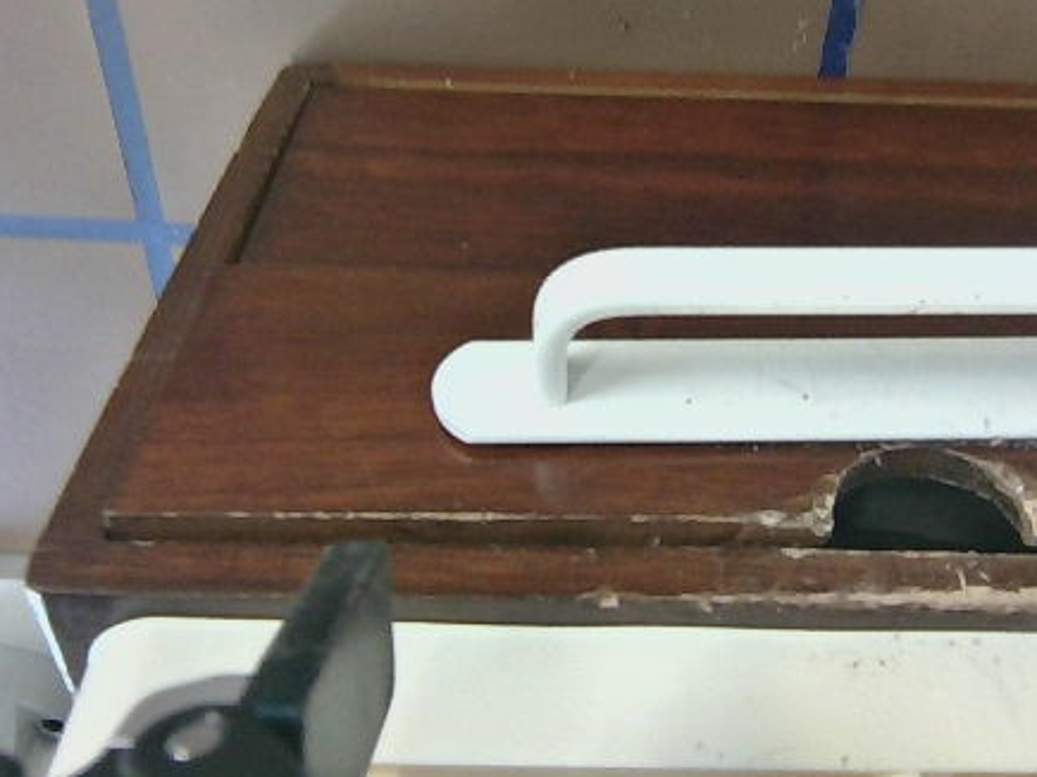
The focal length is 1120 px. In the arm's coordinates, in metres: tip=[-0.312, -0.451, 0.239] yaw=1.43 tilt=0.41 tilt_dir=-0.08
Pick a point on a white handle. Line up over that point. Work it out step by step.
White handle: pixel (621, 282)
Going straight down, the gripper lands at: (696, 247)
Error right in the picture ≈ -0.016 m
Error up in the picture ≈ -0.004 m
Picture right, in the arm's axes = (cos(yaw), sin(yaw)) = (cos(1.43), sin(1.43)) = (0.140, 0.990)
Picture up, in the arm's axes = (-sin(yaw), cos(yaw)) = (-0.990, 0.140)
Move = error right * picture right + error up * picture up = -0.016 * (0.140, 0.990) + (-0.004) * (-0.990, 0.140) = (0.002, -0.016) m
New position = tip + move = (-0.312, -0.451) + (0.002, -0.016) = (-0.310, -0.467) m
Length of the move = sqrt(0.002^2 + (-0.016)^2) = 0.016 m
Lined up to begin with (within 0.02 m)? 0.016 < 0.02, so yes
